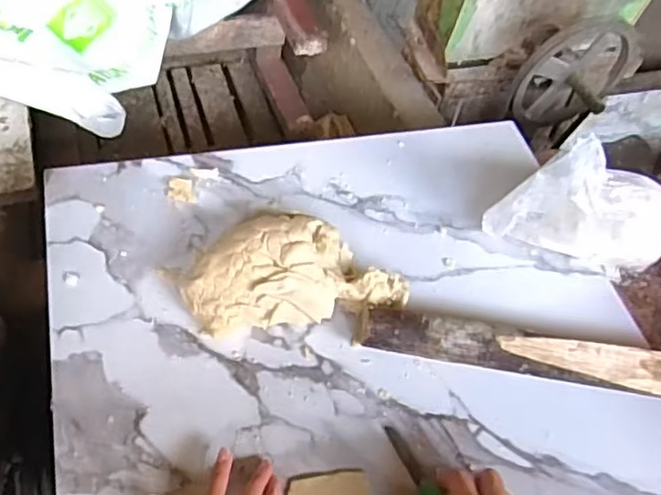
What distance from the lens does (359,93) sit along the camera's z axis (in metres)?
1.132

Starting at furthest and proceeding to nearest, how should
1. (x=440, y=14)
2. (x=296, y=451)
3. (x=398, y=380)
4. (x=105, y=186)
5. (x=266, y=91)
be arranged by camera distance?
(x=266, y=91) → (x=440, y=14) → (x=105, y=186) → (x=398, y=380) → (x=296, y=451)

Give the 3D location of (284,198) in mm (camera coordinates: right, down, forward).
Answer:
(-46, -47, 611)

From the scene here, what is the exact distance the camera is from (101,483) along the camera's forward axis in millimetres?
433

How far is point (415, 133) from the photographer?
0.695m

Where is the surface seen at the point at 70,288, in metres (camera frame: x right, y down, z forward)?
(-0.219, 0.035, 0.518)

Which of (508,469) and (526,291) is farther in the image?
(526,291)

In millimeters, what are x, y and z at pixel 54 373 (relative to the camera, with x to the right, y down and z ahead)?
(-212, 97, 472)

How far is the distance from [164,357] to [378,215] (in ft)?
0.803

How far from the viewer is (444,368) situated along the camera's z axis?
1.727 feet

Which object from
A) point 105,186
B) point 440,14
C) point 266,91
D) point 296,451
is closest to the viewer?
point 296,451

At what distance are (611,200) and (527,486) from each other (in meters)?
0.249

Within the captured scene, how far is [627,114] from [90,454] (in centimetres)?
188.5

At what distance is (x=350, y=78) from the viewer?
1.150m

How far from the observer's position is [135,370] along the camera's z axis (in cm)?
48.6

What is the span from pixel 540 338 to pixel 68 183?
0.437 meters

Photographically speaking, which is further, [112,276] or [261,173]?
[261,173]

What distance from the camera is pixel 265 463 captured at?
0.459 m

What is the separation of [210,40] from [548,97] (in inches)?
22.66

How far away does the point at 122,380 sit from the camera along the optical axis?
1.571 feet

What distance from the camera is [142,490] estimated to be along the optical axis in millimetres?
435

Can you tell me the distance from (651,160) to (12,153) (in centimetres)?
79.2
